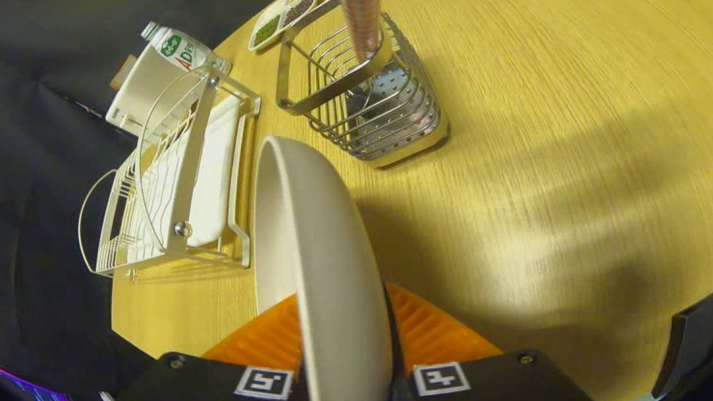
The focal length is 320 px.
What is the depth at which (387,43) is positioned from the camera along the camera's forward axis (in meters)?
0.134

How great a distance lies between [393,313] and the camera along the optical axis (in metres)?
0.114

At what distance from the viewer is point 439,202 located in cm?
20.1

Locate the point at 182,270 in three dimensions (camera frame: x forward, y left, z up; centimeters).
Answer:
(37.2, 23.2, -11.5)

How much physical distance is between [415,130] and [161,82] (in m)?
0.539

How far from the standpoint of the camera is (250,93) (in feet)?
1.215

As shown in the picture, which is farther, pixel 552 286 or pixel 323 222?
pixel 552 286

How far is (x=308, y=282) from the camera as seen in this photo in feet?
0.279

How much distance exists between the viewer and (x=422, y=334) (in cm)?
10.0

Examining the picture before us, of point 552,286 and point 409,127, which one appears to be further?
point 409,127

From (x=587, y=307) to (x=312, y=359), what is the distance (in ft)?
0.475

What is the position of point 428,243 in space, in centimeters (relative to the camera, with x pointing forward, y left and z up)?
(19.6, -4.5, -3.2)

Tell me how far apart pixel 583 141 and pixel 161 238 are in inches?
20.29

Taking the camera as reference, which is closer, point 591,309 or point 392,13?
point 591,309

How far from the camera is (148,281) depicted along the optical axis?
0.438 metres

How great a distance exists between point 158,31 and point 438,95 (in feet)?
1.596

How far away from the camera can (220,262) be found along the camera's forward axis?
300mm

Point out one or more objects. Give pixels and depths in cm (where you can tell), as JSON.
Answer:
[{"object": "wire basket", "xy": [368, 93]}, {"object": "dish rack", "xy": [175, 180]}, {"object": "desk", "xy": [594, 122], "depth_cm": 15.0}]
